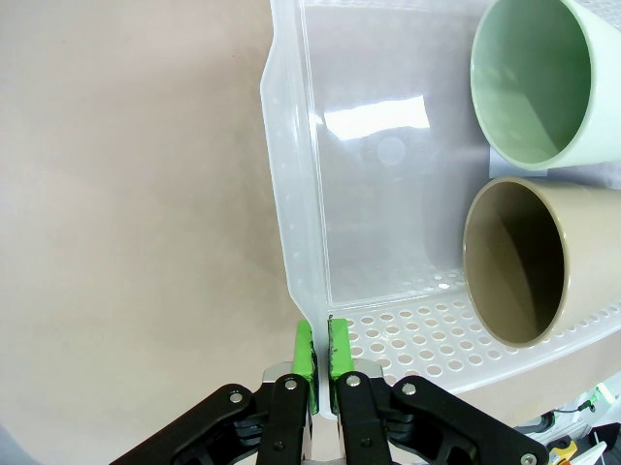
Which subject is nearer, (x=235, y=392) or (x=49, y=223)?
(x=235, y=392)

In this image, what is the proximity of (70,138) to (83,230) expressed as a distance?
2.14 inches

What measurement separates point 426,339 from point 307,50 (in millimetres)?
160

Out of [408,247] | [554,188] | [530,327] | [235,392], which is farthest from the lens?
[408,247]

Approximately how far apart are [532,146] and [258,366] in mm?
208

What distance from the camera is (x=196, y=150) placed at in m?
0.168

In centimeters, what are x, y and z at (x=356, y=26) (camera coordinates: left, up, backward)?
(-2.3, 10.5, -15.2)

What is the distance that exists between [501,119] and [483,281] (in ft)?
0.288

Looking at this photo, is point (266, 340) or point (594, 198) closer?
point (594, 198)

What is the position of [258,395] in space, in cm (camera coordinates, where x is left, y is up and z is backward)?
(1.6, -4.8, -10.0)

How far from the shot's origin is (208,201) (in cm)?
17.9

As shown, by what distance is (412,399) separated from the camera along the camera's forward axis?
0.092 metres

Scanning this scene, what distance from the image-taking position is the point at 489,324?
0.556 ft

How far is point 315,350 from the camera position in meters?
0.123

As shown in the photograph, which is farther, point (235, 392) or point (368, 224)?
point (368, 224)

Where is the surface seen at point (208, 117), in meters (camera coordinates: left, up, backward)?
(0.051, 0.059, -0.163)

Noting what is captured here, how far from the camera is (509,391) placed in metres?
0.268

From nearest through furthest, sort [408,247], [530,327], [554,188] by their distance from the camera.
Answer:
[554,188], [530,327], [408,247]

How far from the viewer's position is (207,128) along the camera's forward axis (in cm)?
16.5

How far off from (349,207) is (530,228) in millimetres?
108

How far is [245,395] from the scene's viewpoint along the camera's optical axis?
0.095m

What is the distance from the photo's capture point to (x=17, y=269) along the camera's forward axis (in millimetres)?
181

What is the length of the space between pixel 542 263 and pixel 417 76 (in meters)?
0.131
